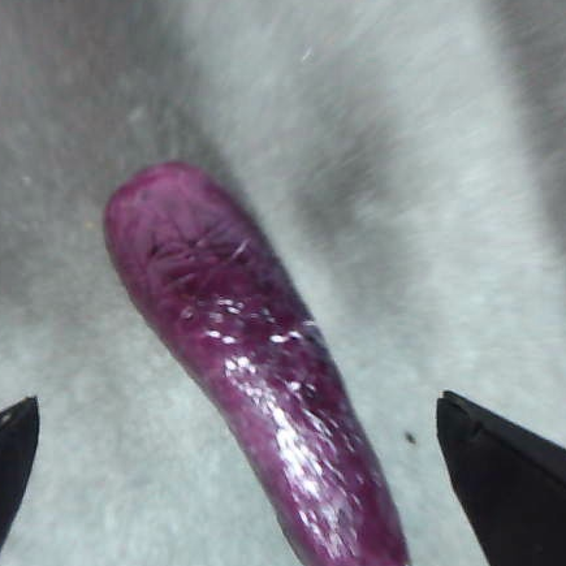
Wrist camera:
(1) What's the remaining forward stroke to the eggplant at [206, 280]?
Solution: 1.1 in forward.
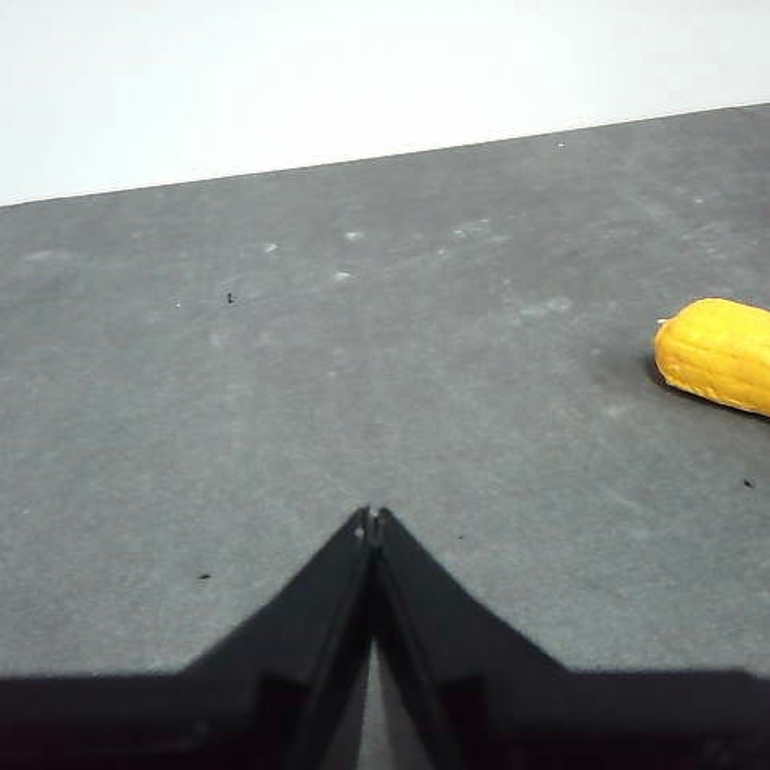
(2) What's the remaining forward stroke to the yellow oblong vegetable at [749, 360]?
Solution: 7.2 in forward.
